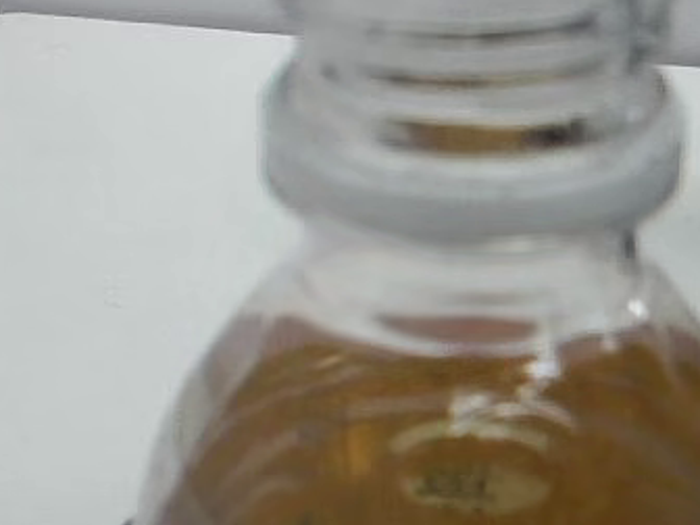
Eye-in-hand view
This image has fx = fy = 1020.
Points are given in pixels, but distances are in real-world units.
Distance (pixel x=107, y=469, pixel x=203, y=42):
370 mm
camera-to-pixel x=19, y=228 distance:
439 mm
measured depth of pixel x=173, y=388:
345 mm
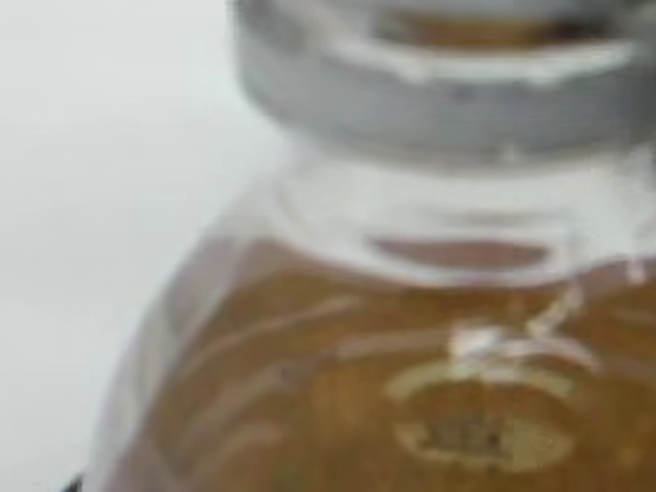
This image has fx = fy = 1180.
Distance (pixel x=104, y=136, pixel x=184, y=206):
59 mm
camera-to-pixel x=184, y=206 distance:
398 mm
measured depth of pixel x=191, y=34:
509 mm
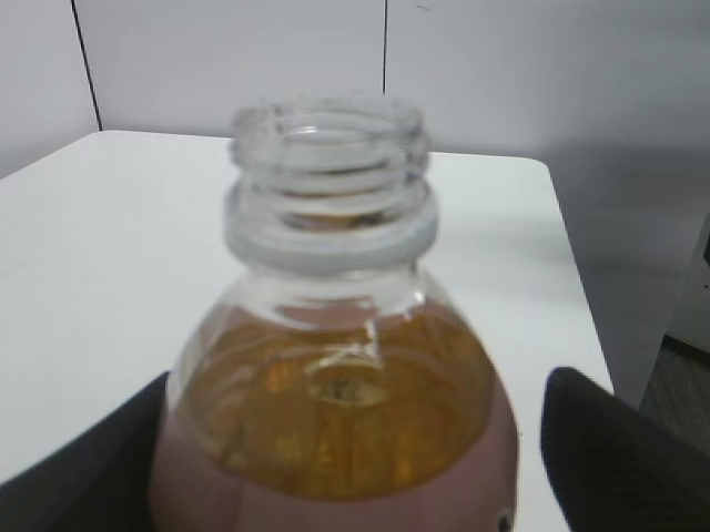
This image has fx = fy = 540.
Distance (pixel x=668, y=69, pixel x=326, y=112):
346 mm
camera-to-pixel x=326, y=112 distance:
613 mm
measured depth of pixel x=531, y=164:
579 mm
